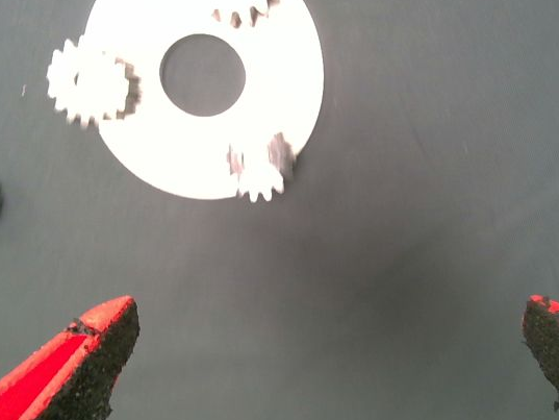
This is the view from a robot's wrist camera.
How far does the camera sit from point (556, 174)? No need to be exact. I'd say 9 inches.
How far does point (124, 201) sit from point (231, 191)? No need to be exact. About 3 inches, straight-line.
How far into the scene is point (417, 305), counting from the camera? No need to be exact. It's roughly 10 inches from the lens.
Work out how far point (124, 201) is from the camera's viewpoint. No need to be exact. Roughly 10 inches.
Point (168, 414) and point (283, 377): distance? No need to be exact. Around 3 inches.
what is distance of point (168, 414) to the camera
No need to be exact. 11 inches from the camera.
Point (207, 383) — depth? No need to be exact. Depth: 11 inches.
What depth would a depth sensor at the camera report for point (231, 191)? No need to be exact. Somewhere near 10 inches.
